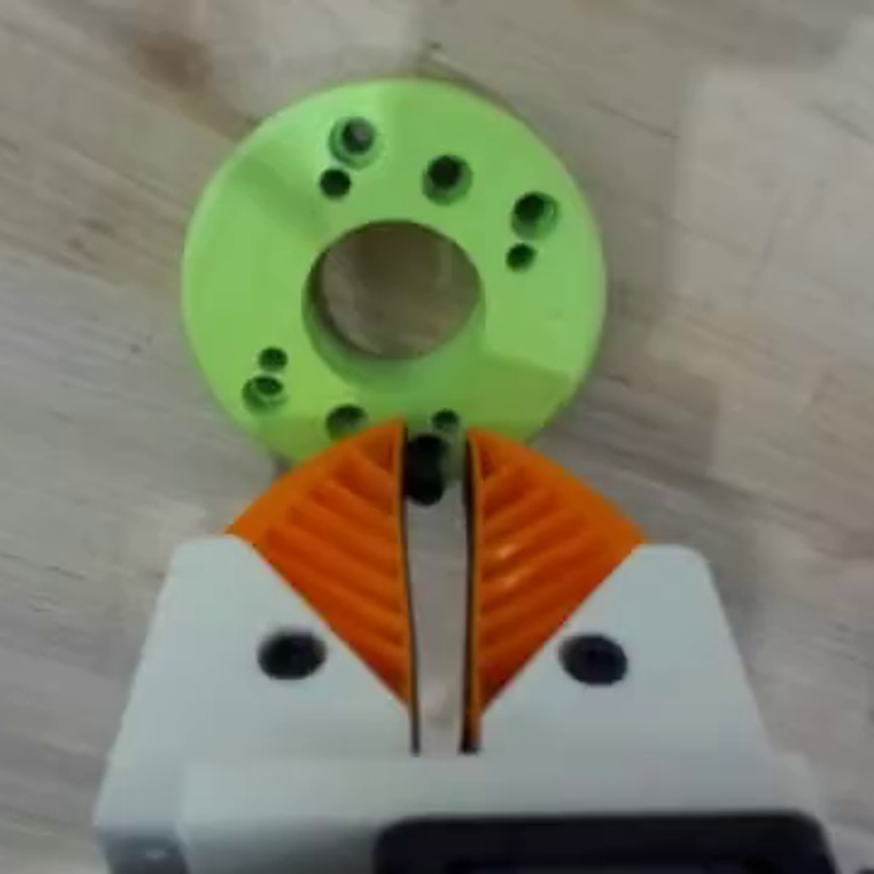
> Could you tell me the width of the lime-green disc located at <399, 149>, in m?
Approximately 0.084 meters.
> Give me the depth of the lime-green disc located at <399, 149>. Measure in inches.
6.6 inches, roughly.
